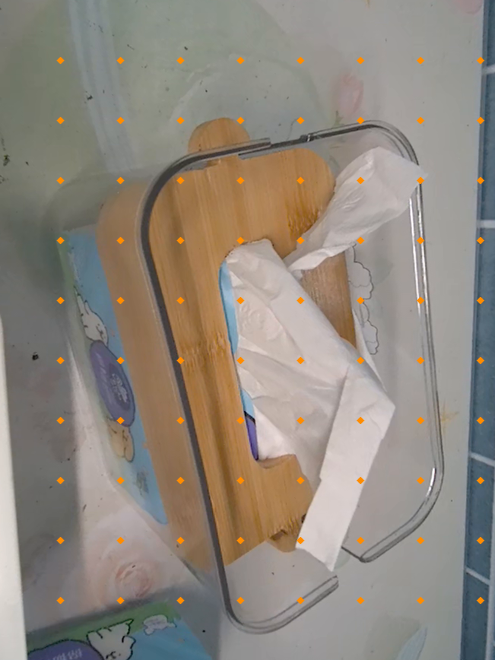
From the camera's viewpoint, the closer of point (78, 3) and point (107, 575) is point (78, 3).
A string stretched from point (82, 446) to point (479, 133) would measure 397 mm.
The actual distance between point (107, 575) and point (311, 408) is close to 173 mm.
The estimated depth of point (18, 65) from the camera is 215 mm.
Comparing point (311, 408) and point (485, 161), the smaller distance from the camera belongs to point (311, 408).
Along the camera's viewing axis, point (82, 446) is 264 mm out.
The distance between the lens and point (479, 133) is 450 mm.
